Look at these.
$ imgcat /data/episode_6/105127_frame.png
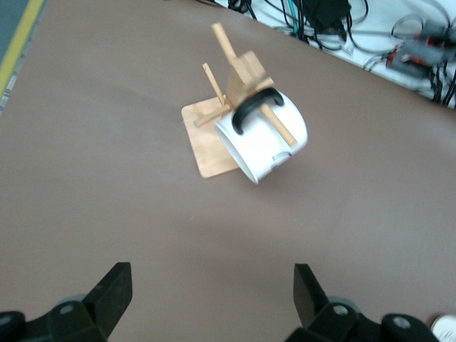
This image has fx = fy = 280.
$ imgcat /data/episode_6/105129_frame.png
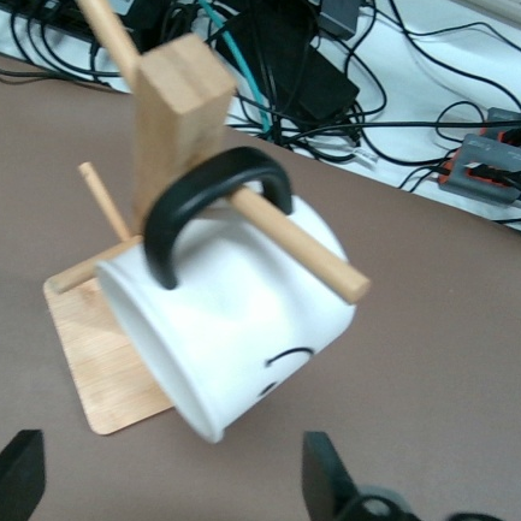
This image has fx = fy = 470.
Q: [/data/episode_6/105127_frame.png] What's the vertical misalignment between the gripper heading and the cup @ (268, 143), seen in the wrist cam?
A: Jog 3.3 inches up.
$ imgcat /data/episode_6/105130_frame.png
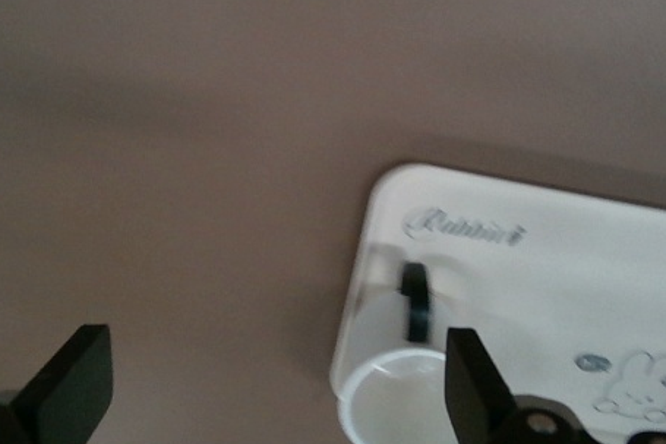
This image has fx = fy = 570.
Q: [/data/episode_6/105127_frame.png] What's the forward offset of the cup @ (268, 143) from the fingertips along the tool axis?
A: Around 6.7 inches to go.
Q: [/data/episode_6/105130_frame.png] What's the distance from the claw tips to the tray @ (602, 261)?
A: The fingertips are 13.5 inches from the tray @ (602, 261).
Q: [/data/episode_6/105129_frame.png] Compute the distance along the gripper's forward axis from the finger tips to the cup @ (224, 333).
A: Approximately 1.0 inches.
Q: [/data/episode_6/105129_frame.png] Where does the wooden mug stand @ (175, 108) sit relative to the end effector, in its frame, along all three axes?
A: 0.1 inches right, 4.7 inches up and 0.3 inches back to reach the wooden mug stand @ (175, 108).
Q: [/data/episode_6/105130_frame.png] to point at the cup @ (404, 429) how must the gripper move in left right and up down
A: That's 2.9 inches right and 6.3 inches down.
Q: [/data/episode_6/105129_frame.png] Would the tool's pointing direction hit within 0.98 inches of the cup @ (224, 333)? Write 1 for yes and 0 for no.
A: 0
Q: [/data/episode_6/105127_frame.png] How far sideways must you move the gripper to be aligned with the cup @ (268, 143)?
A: Around 2.2 inches right.
